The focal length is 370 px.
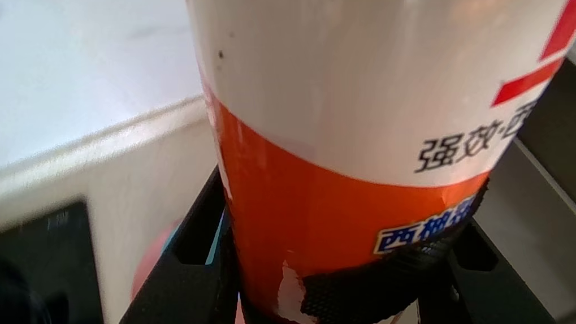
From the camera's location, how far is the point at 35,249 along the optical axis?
1.805 ft

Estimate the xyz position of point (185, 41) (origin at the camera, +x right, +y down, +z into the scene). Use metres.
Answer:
(-0.137, -0.160, 0.494)

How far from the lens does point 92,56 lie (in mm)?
463

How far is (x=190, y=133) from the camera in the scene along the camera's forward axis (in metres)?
0.623

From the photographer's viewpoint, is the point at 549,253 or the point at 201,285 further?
the point at 549,253

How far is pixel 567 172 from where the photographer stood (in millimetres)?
700

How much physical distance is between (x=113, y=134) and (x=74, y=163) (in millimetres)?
85

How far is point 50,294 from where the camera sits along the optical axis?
0.509 m

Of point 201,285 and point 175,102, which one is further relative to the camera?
point 175,102

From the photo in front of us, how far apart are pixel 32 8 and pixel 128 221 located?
0.299 meters

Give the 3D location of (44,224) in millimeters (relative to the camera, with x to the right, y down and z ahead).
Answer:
(-381, 99, 570)

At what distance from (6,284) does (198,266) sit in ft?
1.984

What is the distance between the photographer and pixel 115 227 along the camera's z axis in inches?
21.54

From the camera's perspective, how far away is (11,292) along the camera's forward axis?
1.696 ft

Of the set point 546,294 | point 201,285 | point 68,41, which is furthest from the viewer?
point 546,294

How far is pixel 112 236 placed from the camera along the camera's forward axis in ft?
1.771

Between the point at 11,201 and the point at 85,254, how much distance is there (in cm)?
17.9

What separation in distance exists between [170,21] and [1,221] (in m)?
0.426

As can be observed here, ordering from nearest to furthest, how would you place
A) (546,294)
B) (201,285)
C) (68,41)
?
(201,285) < (68,41) < (546,294)

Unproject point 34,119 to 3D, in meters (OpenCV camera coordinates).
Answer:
(-0.347, -0.058, 0.502)

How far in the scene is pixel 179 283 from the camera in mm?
82

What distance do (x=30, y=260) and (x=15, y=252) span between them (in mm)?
33
